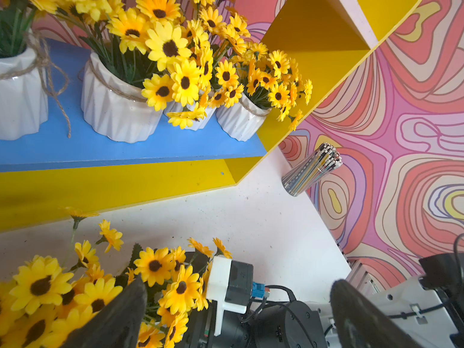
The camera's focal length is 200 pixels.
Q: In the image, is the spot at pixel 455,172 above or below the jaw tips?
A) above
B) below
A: A
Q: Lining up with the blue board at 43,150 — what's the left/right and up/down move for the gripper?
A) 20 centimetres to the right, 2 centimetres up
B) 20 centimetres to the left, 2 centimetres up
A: B
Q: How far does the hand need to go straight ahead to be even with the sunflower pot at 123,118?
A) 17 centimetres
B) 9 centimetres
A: A
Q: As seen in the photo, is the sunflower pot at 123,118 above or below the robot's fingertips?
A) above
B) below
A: A
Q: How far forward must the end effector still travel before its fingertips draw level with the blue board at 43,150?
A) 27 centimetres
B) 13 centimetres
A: B
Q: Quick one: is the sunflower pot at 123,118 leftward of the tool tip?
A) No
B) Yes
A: B
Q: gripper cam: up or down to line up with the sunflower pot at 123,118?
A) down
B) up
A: B
